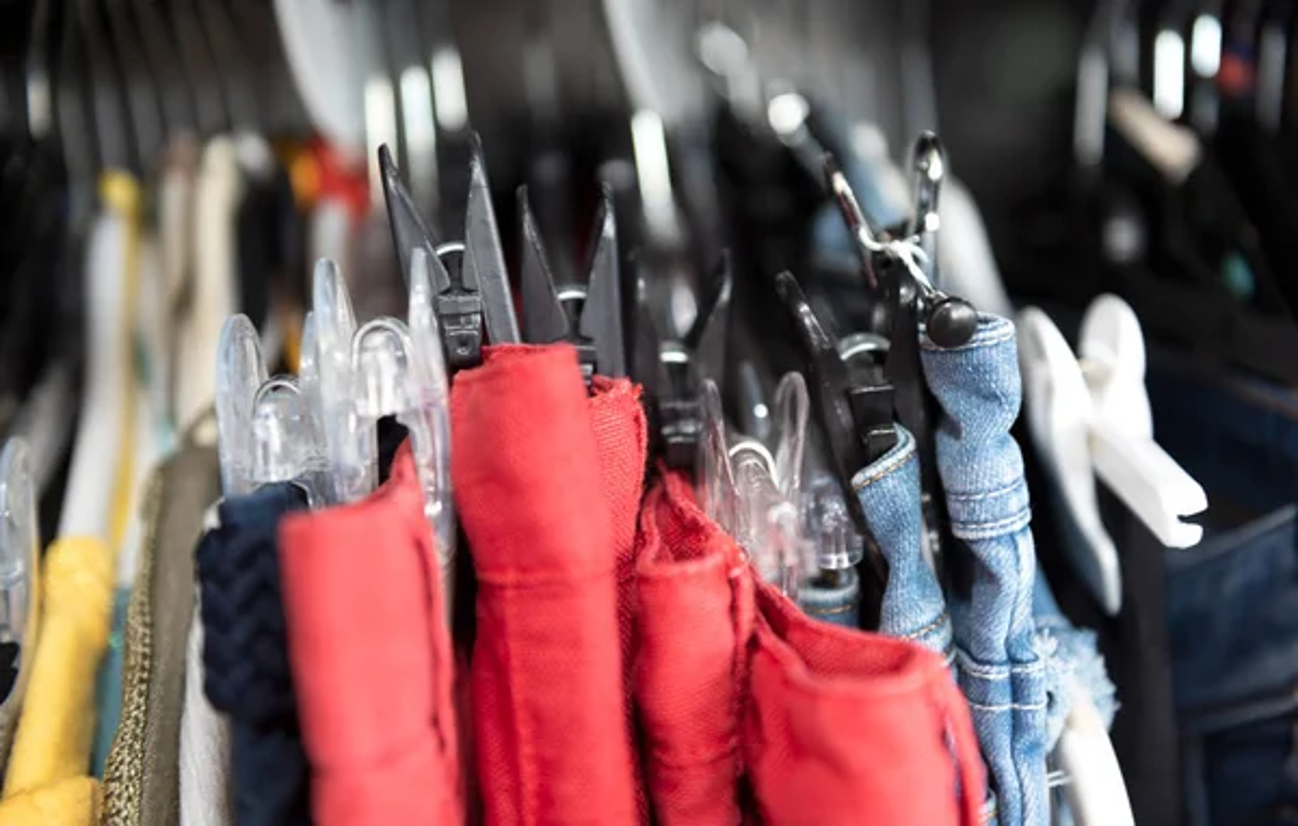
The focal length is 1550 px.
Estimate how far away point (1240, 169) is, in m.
0.51
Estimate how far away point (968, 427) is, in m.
0.34
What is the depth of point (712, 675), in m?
0.32
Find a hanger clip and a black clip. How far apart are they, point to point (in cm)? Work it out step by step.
Hanger clip: at (474, 273), depth ≈ 35.8 cm
Black clip: at (842, 392), depth ≈ 36.2 cm
Gap across the image ≈ 9.0 cm
Depth gap = 36.2 - 35.8 = 0.4 cm
Total distance = √(gap across the image² + depth gap²) = √(9.0² + 0.4²) = 9.0 cm
